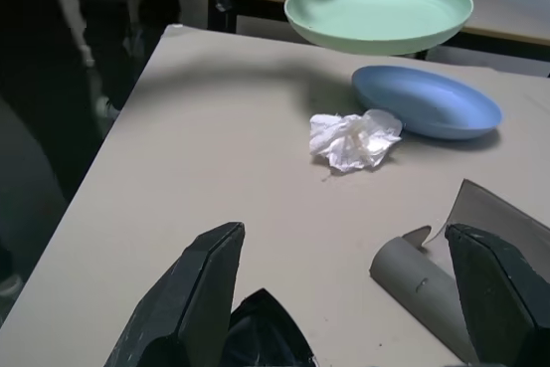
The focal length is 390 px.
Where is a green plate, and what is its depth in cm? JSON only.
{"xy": [383, 13], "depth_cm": 42.5}
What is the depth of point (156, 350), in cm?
7.6
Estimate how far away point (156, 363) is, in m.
0.075
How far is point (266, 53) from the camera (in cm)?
57.0
